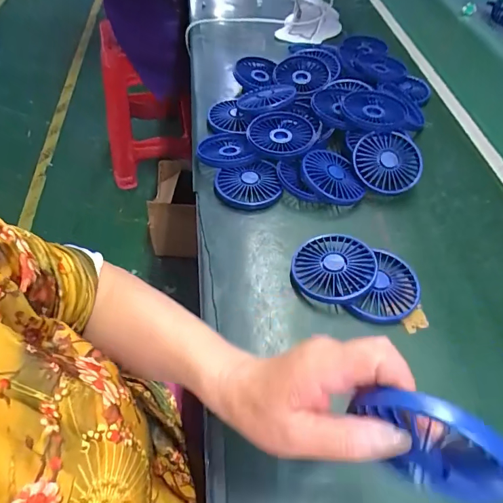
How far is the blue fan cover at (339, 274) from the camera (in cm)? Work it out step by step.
Endpoints: (290, 269), (377, 269)
True size ≈ 9.4 cm
Apparent size = 377 - 290 = 87 px
Focal length ≈ 390 px
Distance = focal length · true size / apparent size = 390 · 9.4 / 87 = 42.1 cm
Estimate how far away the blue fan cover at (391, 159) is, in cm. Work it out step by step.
Endpoints: (352, 163), (422, 163)
True size ≈ 9.2 cm
Apparent size = 422 - 352 = 70 px
Distance = focal length · true size / apparent size = 390 · 9.2 / 70 = 51.3 cm
